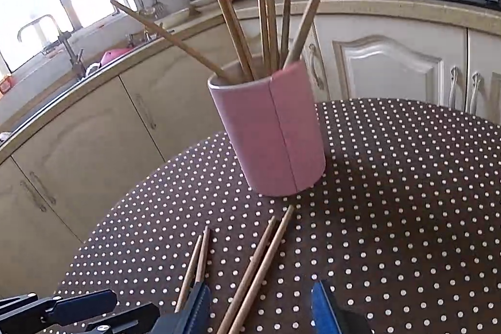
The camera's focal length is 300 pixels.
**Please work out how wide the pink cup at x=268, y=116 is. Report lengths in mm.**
73mm or so.

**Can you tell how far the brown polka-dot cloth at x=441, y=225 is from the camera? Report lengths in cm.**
The brown polka-dot cloth at x=441, y=225 sits about 19.4cm away.

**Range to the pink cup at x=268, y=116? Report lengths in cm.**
Depth: 20.7cm.

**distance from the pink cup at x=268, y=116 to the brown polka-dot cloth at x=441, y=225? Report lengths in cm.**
I'd say 15.2cm.

